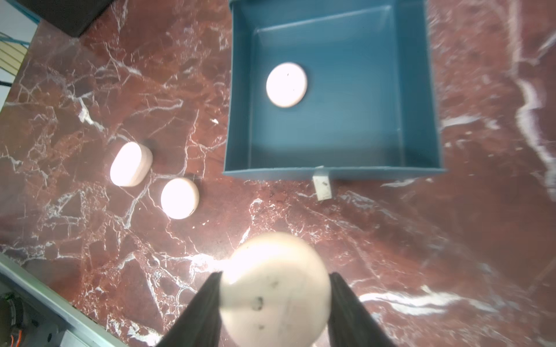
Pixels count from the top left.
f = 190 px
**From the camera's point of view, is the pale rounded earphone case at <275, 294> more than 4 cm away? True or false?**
True

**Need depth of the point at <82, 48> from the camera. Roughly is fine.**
The distance between the lens and the point at <82, 48> is 36 cm.

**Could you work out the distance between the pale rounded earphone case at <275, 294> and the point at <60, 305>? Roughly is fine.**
The direct distance between the pale rounded earphone case at <275, 294> and the point at <60, 305> works out to 40 cm.

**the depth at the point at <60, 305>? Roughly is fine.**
The point at <60, 305> appears at a camera distance of 28 cm.

